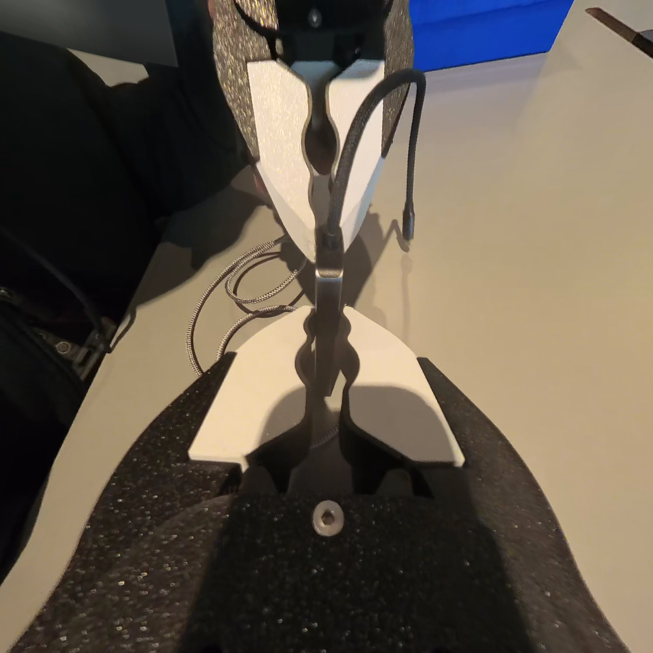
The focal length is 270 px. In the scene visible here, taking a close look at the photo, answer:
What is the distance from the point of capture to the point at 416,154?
313 mm

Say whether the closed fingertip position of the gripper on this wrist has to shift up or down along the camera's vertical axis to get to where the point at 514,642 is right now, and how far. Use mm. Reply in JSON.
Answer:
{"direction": "down", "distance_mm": 53}

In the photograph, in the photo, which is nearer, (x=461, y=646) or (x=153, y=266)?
(x=461, y=646)

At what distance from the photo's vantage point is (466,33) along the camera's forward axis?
371 mm

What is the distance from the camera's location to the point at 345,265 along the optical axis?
24.8 cm

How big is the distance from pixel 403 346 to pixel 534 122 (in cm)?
37.8

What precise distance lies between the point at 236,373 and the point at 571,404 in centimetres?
19.4

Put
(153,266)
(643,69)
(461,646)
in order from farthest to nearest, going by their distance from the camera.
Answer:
(643,69)
(153,266)
(461,646)

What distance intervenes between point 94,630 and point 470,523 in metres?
0.058

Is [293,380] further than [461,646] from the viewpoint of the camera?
Yes

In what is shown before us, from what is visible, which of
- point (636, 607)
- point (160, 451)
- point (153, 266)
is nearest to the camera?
point (160, 451)

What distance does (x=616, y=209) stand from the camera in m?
0.230

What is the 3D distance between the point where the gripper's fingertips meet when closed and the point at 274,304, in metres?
0.106

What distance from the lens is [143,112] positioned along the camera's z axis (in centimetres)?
25.8

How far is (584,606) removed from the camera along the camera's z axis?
4.2 cm

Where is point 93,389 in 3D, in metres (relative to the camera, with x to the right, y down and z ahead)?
(-0.189, 0.051, 0.222)

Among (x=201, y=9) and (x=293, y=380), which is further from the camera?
(x=201, y=9)

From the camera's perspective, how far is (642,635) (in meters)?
0.116

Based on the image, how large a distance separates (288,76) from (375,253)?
0.145m

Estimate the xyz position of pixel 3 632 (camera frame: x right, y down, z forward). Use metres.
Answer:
(-0.178, 0.168, 0.151)

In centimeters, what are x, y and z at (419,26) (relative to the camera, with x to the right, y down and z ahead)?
(12.5, -40.2, 36.7)

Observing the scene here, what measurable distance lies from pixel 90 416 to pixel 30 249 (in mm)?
127

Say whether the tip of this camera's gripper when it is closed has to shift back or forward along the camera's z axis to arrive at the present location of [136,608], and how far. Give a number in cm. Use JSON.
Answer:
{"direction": "back", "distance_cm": 10.4}

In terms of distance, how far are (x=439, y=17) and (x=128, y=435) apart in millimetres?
587

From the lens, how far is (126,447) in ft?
0.635

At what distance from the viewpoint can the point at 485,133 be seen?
0.312m

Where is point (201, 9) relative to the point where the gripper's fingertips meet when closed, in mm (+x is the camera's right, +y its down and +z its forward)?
(-93, -226, 61)
